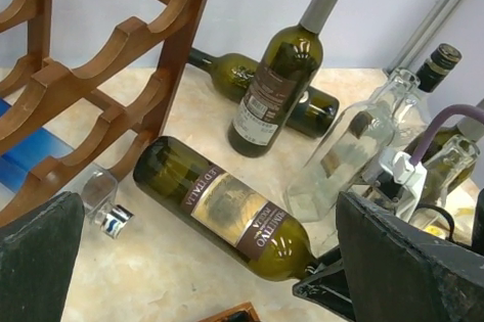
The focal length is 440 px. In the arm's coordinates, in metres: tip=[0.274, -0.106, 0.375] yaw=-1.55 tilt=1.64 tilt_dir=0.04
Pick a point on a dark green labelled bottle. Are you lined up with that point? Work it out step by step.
Dark green labelled bottle: pixel (292, 58)
Going straight down, the gripper lands: below the image
Offset right in the image: about 0.156 m
Offset up in the image: about 0.385 m
Image right, in the arm's axes = (cos(yaw), sin(yaw)) = (cos(-1.55), sin(-1.55)) = (0.021, -1.000)
Image up, in the arm's axes = (-sin(yaw), cos(yaw)) = (1.000, 0.021)
Move = offset right * image right + offset up * image up = 0.156 * (0.021, -1.000) + 0.385 * (1.000, 0.021) = (0.388, -0.148) m
Target = tip + move = (0.274, -0.106) + (0.388, -0.148) = (0.662, -0.254) m
Length of the move = sqrt(0.388^2 + (-0.148)^2) = 0.415 m
Lined up (within 0.02 m)? 0.415 >= 0.02, so no
